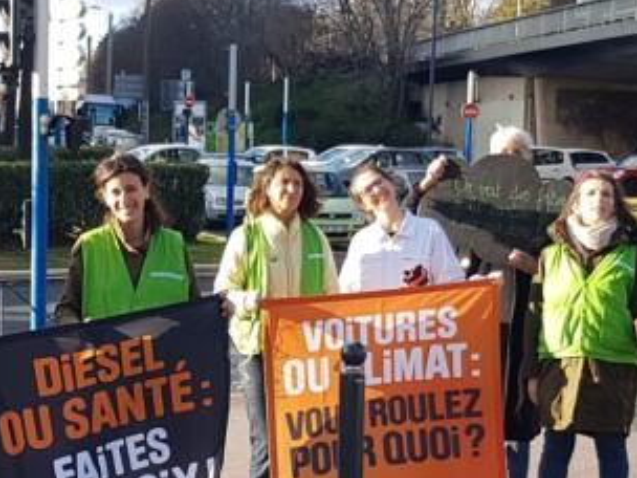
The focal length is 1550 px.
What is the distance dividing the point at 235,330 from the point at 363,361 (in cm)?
137

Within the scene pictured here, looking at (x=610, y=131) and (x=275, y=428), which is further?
(x=610, y=131)

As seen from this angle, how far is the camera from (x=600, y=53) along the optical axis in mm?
59165

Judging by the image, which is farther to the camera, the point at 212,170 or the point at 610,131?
the point at 610,131

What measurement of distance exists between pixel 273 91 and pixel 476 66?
885cm

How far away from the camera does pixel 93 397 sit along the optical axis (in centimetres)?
600

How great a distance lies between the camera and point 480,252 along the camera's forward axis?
805 cm

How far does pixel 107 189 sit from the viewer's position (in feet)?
21.5

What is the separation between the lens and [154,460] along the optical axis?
619 centimetres

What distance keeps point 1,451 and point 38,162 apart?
4126mm

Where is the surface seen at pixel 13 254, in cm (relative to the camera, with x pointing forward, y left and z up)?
(2455, 489, -25)

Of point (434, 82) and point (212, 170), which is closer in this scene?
point (212, 170)

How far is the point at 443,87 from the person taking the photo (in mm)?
68278

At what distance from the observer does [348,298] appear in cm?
682

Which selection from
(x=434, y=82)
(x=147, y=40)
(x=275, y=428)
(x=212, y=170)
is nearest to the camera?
(x=275, y=428)

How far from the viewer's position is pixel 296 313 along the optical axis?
22.2 ft

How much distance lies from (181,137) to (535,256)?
46.1 m

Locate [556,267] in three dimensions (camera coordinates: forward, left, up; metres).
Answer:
(7.33, -1.11, -0.14)

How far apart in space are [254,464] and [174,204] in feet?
65.6

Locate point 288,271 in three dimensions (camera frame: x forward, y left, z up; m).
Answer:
(7.05, 0.14, -0.15)

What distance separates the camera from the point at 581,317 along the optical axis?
718cm

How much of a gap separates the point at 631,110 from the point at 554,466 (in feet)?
209

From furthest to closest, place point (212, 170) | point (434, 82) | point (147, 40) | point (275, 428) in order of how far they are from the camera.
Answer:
point (147, 40) > point (434, 82) > point (212, 170) > point (275, 428)
